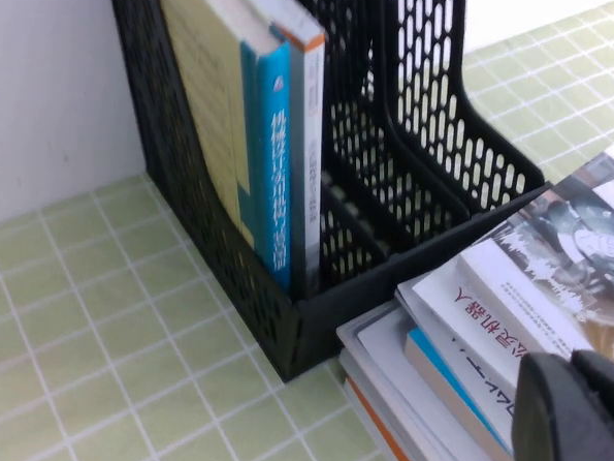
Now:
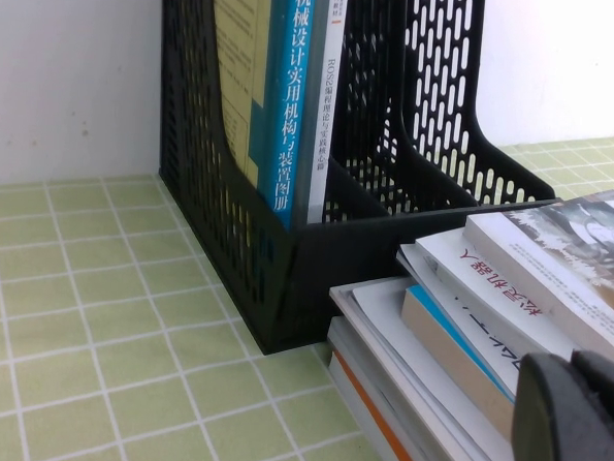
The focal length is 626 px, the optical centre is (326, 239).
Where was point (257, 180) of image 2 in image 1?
[254, 245]
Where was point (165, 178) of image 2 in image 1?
[155, 181]
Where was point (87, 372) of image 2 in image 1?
[134, 438]
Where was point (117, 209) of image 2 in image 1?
[116, 232]
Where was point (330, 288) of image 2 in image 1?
[337, 329]
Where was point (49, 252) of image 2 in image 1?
[66, 304]
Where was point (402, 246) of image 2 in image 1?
[399, 286]
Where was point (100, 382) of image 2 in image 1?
[149, 447]
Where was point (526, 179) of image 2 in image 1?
[516, 157]
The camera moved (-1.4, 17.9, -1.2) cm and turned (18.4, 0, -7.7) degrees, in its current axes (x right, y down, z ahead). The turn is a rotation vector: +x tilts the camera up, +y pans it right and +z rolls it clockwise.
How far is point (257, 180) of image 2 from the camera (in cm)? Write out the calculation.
In image 1: (254, 245)
Lens distortion: small
With the camera's turn undone = (254, 245) rotated by (-18.4, 0, 7.7) degrees = (236, 443)
Parallax in y = 443 - 180 = 263 px
Pixels from centre = 443 - 239 = 204 px
Depth = (focal length * move down - pixels from centre * move ahead) / parallax = (626 * 17.9 - 204 * (-1.2)) / 263 = (11205.4 - (-244.8)) / 263 = 11450.2 / 263 = 43.5 cm
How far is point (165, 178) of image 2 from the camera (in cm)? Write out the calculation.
In image 1: (155, 181)
Lens distortion: small
With the camera's turn undone = (155, 181) rotated by (-18.4, 0, 7.7) degrees = (148, 361)
Parallax in y = 361 - 178 = 183 px
Pixels from centre = 361 - 239 = 122 px
Depth = (focal length * move down - pixels from centre * move ahead) / parallax = (626 * 17.9 - 122 * (-1.2)) / 183 = (11205.4 - (-146.4)) / 183 = 11351.8 / 183 = 62.0 cm
